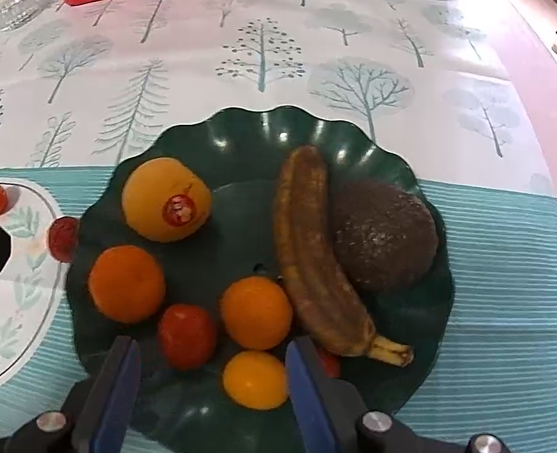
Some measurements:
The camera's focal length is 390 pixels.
Which of the spot at (288, 333) and the spot at (299, 361) is at the front, depth-wise? Reply in plain English. Of the spot at (288, 333) and the spot at (299, 361), the one in front from the camera's view is the spot at (299, 361).
Estimate the camera's range to the spot at (39, 423). Reply in plain English. Looking through the camera, the spot at (39, 423) is about 65mm away.
Is the spot at (235, 215) in excess of 100mm from the lens? yes
how much deeper in the frame is the spot at (61, 78) than the spot at (457, 172)
Reply in plain English. The depth of the spot at (61, 78) minus the depth of the spot at (457, 172) comes out to 79mm.
